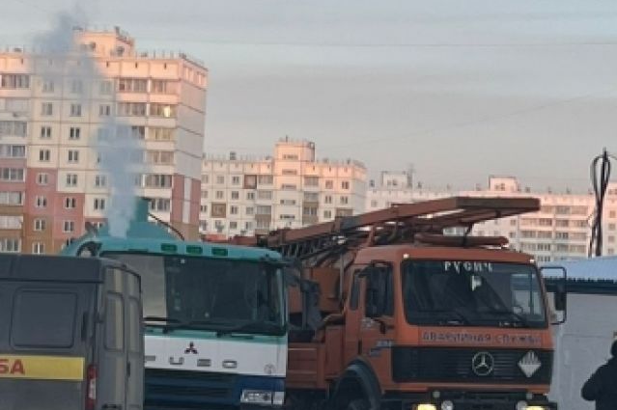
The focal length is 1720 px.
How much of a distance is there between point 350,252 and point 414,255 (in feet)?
7.72

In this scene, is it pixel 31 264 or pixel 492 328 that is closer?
pixel 31 264

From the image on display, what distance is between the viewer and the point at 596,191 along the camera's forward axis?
57.0 m

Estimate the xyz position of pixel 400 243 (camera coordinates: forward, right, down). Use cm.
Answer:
(2235, 119, 50)

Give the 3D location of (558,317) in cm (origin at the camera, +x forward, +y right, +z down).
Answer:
(2501, 363, 164)

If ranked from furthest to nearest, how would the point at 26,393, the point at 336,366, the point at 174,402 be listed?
the point at 336,366
the point at 174,402
the point at 26,393

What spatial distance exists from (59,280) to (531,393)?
7.84 m

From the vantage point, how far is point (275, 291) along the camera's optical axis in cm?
1955

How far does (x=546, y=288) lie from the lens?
21.7m

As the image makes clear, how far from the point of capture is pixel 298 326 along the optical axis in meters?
21.0

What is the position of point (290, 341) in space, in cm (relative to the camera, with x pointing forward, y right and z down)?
(2334, -25, 186)

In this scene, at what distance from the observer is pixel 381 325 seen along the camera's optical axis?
2110 centimetres

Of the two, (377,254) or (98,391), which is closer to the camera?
(98,391)

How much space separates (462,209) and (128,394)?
6.85m

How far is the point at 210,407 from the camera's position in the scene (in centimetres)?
1897

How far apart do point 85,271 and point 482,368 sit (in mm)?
7082

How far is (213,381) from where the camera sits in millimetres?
19028

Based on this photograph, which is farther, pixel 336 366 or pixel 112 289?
pixel 336 366

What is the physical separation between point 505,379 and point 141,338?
575 centimetres

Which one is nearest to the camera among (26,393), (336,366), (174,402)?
(26,393)

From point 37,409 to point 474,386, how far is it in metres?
7.31

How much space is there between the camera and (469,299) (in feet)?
68.9

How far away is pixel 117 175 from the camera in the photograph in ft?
130
